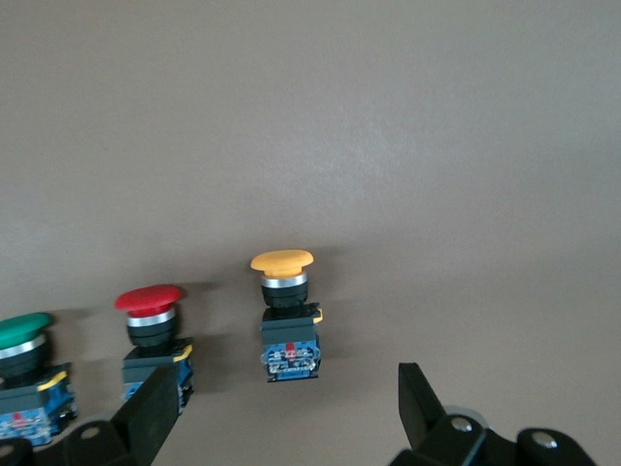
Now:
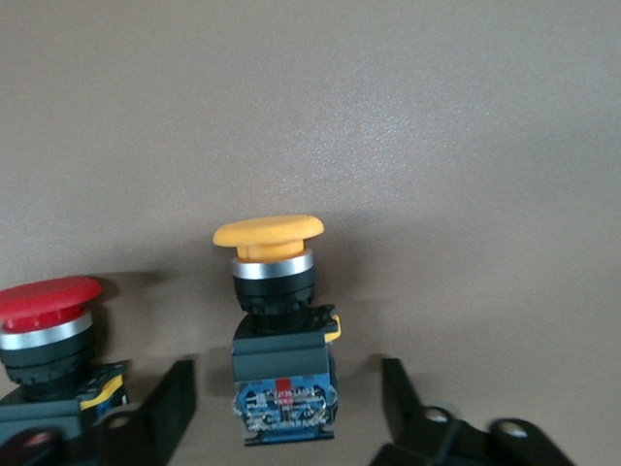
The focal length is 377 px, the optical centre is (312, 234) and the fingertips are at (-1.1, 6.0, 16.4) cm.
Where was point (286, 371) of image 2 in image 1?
[292, 339]
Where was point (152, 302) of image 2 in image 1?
[208, 300]
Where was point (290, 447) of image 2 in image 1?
[293, 382]
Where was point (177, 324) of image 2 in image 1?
[224, 314]
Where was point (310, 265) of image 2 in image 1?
[306, 280]
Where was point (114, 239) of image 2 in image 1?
[184, 262]
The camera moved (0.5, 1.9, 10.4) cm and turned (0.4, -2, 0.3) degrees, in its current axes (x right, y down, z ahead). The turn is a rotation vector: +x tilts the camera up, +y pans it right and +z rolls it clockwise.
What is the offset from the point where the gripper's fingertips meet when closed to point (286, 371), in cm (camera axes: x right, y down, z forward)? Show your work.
Same point in image 1: (292, 339)
Lens distortion: small
Corrected for the turn = (292, 339) rotated by (-0.4, 2, -0.3) degrees = (306, 342)
Parallax in y = 342 - 371 = -29 px
Pixels from centre = 342 - 234 = 108 px
Depth = (focal length * move down - pixels from centre * move ahead) / parallax = (377 * 1.9 - 108 * 10.4) / (-29) = (716.3 - 1123.2) / (-29) = -406.9 / (-29) = 14.0 cm
Right of the camera = (x - centre x) * depth / focal length = (286 - 312) * 14.0 / 377 = -1.0 cm
Down from the camera = (y - centre y) * depth / focal length = (371 - 234) * 14.0 / 377 = 5.1 cm
From the fingertips = (right, down, depth) - fingertips = (-1.0, 5.1, 14.0) - (-1.1, 6.0, 16.4) = (0.1, -0.9, -2.4) cm
Between the fingers? maybe
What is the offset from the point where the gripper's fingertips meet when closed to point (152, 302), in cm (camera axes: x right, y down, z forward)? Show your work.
Same point in image 1: (208, 300)
Lens distortion: small
Corrected for the turn = (208, 300) rotated by (-0.4, 2, -0.3) degrees = (222, 303)
Parallax in x = 222 - 152 = 70 px
Pixels from centre = 222 - 312 = -90 px
Depth = (focal length * move right - pixels from centre * move ahead) / parallax = (377 * 0.5 - (-90) * 10.4) / 70 = (188.5 - (-936)) / 70 = 1124.5 / 70 = 16.1 cm
Right of the camera = (x - centre x) * depth / focal length = (152 - 312) * 16.1 / 377 = -6.8 cm
Down from the camera = (y - centre y) * depth / focal length = (302 - 234) * 16.1 / 377 = 2.9 cm
From the fingertips = (right, down, depth) - fingertips = (-6.8, 2.9, 16.1) - (-1.1, 6.0, 16.4) = (-5.7, -3.1, -0.3) cm
Between the fingers? no
